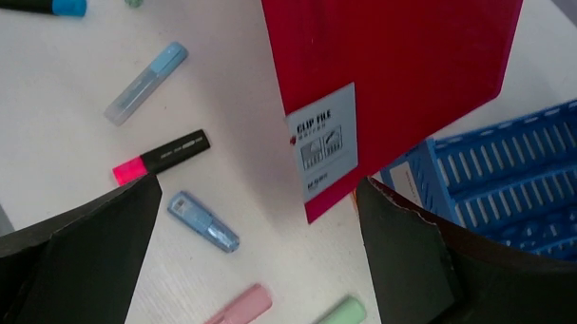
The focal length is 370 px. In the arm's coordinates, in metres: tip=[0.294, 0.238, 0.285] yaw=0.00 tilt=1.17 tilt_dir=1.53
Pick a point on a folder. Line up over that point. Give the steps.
Folder: at (387, 23)
Going straight down, the gripper lands at: (247, 224)
Offset right in the picture ≈ 0.083 m
Offset up in the picture ≈ 0.114 m
Picture right, in the arm's axes = (cos(yaw), sin(yaw)) = (cos(0.00), sin(0.00)) = (1.000, 0.000)
Picture up, in the arm's axes = (-sin(yaw), cos(yaw)) = (0.000, 1.000)
Move = offset right × picture right + offset up × picture up = 0.083 × (1.000, 0.000) + 0.114 × (0.000, 1.000) = (0.083, 0.114) m
Target = tip + move = (0.294, 0.238) + (0.083, 0.114) = (0.377, 0.352) m
Length of the move = √(0.083² + 0.114²) = 0.141 m
Lined up before moving (within 0.02 m)? 0.141 ≥ 0.02, so no
